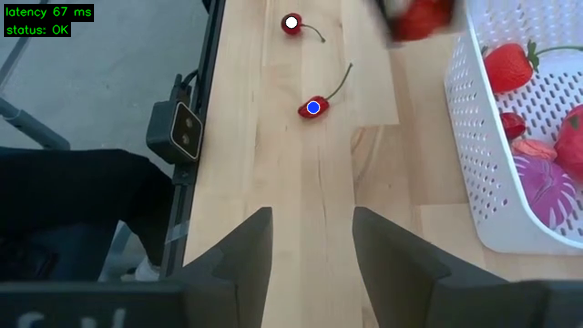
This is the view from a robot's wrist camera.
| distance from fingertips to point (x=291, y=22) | 290 millimeters |
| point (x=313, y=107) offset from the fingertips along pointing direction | 193 millimeters |
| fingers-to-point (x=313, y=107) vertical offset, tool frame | up 8 millimeters |
